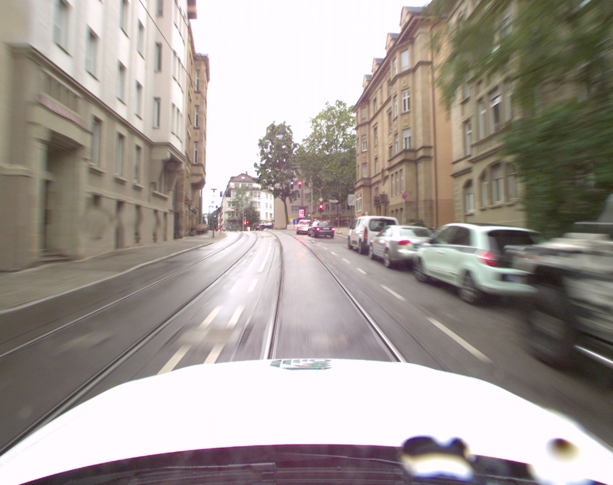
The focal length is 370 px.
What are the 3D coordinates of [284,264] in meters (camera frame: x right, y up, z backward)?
(-0.76, -0.71, -12.37)

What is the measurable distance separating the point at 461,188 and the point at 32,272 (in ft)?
71.1

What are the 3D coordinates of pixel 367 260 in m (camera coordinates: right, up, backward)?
(2.25, -0.64, -13.96)

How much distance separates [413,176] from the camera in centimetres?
2970

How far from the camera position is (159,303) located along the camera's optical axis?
6970 mm

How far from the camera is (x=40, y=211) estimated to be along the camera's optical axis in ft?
36.4

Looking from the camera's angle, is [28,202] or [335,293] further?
[28,202]

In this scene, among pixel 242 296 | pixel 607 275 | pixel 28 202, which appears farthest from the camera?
pixel 28 202

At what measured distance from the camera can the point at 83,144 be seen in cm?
1329

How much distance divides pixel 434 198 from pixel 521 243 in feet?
81.6

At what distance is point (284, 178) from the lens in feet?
247

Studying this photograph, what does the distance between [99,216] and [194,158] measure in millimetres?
20969

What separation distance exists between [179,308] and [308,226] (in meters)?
31.0

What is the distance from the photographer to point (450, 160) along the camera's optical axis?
28.6 m

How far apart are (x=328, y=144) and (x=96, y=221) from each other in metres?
59.4

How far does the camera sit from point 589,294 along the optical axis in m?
3.70

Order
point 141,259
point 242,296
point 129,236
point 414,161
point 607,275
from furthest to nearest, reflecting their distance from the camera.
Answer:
point 414,161 > point 129,236 > point 141,259 > point 242,296 > point 607,275

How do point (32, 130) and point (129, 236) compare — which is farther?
point (129, 236)

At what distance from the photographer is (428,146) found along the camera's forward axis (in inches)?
1121

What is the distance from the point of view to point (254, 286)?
8.53 meters

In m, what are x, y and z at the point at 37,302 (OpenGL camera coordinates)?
(-5.19, -1.12, -7.09)

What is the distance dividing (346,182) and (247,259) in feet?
180

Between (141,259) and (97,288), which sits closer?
(97,288)
